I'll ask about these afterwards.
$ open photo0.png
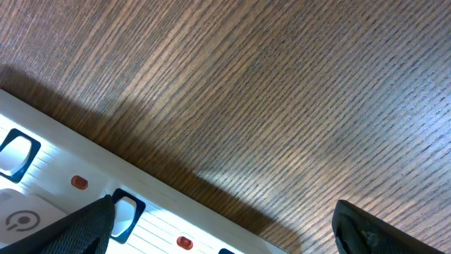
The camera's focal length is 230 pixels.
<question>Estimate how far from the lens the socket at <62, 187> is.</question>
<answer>I'd say 10 cm.</answer>
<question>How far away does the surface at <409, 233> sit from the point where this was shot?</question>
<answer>It's about 11 cm away.</answer>
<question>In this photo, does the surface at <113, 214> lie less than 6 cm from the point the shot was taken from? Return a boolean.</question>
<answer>false</answer>
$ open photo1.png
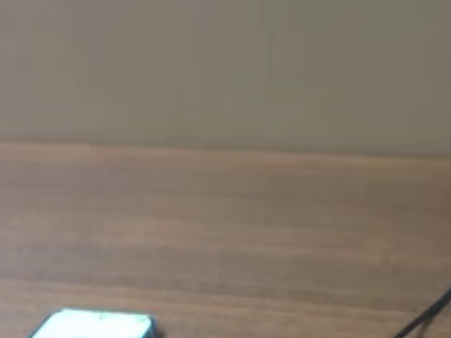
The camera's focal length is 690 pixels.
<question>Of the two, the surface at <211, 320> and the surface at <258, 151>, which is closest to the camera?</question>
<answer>That's the surface at <211, 320>.</answer>
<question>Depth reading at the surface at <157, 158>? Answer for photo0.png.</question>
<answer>Close to 12 cm.</answer>
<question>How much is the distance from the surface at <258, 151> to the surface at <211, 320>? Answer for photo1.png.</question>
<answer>Around 26 cm.</answer>
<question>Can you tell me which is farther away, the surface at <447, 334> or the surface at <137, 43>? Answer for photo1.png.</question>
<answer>That's the surface at <137, 43>.</answer>
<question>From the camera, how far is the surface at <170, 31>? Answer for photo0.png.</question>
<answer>Roughly 10 cm.</answer>
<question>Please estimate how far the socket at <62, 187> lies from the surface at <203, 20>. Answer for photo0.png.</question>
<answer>About 10 cm, straight-line.</answer>
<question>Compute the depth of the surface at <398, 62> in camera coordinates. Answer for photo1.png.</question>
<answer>The surface at <398, 62> sits about 60 cm away.</answer>
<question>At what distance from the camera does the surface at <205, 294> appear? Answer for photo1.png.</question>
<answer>Roughly 46 cm.</answer>
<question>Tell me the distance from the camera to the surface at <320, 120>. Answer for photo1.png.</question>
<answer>Close to 65 cm.</answer>
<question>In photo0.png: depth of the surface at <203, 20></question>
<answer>About 10 cm from the camera.</answer>
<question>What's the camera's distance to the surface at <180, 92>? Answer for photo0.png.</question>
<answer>That's 11 cm.</answer>
